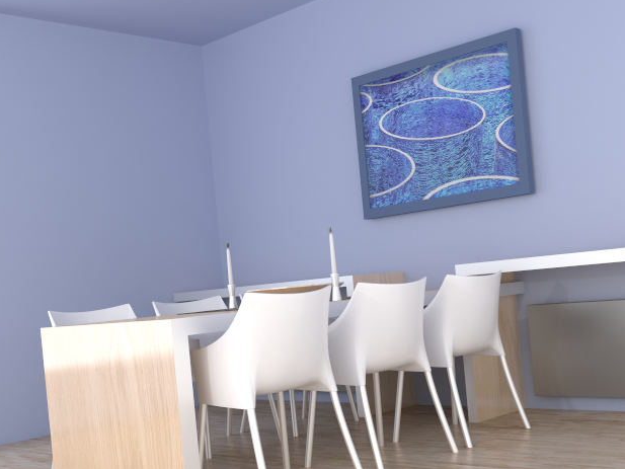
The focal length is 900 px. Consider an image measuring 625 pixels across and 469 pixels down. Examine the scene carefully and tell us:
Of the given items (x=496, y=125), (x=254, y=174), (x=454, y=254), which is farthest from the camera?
(x=254, y=174)

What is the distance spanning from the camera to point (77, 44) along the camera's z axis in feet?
20.7

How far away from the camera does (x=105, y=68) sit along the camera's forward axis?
6446 millimetres

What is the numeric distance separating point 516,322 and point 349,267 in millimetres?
1353

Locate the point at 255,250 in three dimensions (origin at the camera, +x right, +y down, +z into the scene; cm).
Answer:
(-41, 12, 664)

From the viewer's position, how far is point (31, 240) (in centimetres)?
593

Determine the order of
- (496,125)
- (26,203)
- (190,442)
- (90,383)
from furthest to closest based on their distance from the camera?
(26,203) → (496,125) → (90,383) → (190,442)

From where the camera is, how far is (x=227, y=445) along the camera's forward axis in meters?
4.74

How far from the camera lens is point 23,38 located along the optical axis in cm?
606

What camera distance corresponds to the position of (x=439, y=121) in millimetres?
5286

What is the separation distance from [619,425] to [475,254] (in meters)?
1.42

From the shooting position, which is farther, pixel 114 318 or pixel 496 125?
pixel 496 125

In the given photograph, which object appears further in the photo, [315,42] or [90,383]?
[315,42]

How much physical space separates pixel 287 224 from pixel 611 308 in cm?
259

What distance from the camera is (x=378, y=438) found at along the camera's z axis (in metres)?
4.23

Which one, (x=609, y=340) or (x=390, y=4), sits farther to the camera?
(x=390, y=4)

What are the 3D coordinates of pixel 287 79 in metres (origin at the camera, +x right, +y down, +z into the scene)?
(-0.17, -1.07, 6.34)

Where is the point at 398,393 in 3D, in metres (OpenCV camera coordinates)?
(0.42, 0.77, 4.32)

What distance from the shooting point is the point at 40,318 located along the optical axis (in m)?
5.90

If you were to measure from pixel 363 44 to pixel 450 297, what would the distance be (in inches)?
89.9

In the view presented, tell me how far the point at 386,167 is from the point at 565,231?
1.30 meters

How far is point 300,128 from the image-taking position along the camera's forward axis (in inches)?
246

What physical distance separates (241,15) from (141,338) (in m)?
3.44
